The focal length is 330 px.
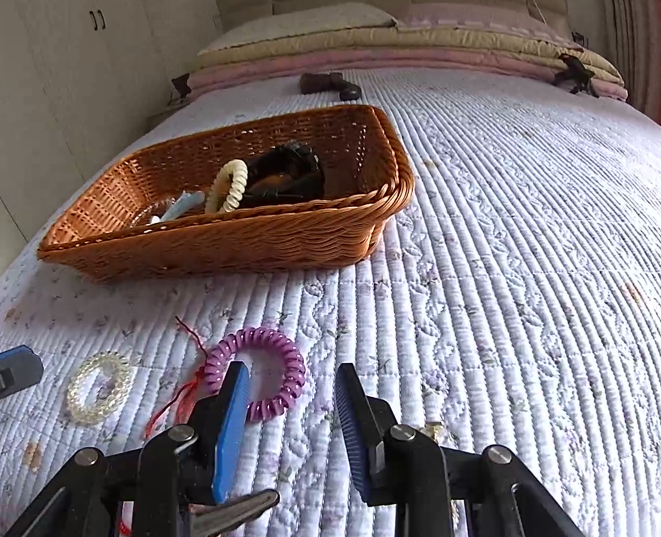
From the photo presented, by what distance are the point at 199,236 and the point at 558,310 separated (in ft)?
0.705

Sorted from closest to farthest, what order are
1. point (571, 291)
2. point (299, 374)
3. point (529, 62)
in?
1. point (299, 374)
2. point (571, 291)
3. point (529, 62)

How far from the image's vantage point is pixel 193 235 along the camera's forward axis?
16.0cm

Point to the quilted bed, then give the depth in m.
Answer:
(534, 263), 0.196 m

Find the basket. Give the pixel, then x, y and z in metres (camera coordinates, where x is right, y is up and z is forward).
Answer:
(242,237), at (-0.046, 0.016, 0.168)

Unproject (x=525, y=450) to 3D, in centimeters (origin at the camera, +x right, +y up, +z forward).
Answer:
(9.1, -7.9, 11.1)

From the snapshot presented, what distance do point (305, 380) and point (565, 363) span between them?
0.470 ft

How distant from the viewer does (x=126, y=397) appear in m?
0.152

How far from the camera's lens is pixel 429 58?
0.869 metres

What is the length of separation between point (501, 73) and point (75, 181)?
1.687 meters

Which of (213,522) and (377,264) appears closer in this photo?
(213,522)

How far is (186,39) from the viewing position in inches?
56.18

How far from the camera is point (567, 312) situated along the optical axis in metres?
0.163

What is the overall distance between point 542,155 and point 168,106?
1.798 m

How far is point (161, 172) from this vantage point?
12.40 inches

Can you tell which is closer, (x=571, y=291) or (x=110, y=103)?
(x=571, y=291)

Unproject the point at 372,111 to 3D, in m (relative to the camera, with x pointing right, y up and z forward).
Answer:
(0.039, 0.135, 0.257)

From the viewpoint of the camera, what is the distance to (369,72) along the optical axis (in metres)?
0.834

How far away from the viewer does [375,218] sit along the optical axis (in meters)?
0.153
